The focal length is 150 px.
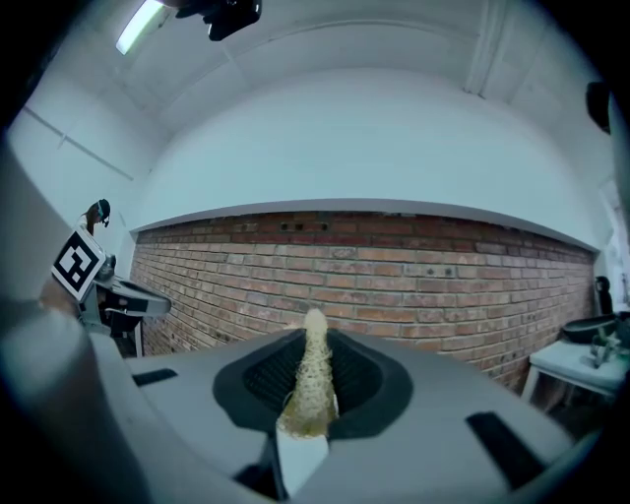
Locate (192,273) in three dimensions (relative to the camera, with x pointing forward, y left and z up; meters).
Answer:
(0.772, 0.779, -0.116)

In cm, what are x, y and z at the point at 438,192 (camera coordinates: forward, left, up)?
(43.5, -45.2, 23.1)

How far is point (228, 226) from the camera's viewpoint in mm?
775

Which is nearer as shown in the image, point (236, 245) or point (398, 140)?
point (398, 140)

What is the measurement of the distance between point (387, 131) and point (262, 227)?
0.772 meters

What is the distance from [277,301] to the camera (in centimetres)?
61.4

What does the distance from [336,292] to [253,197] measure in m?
0.537

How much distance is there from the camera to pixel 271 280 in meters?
0.643

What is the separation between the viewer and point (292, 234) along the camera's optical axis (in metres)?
0.671

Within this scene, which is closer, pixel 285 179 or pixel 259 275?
pixel 285 179

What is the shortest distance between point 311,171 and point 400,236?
453mm

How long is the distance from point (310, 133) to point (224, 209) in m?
0.572

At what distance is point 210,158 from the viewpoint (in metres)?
0.793

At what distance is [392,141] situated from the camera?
1.709 ft

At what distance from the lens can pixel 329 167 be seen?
54.9 cm

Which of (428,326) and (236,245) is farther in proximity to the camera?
(236,245)

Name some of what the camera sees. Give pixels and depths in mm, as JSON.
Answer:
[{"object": "scrubber", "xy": [312, 380], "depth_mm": 81}]

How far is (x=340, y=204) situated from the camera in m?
0.549
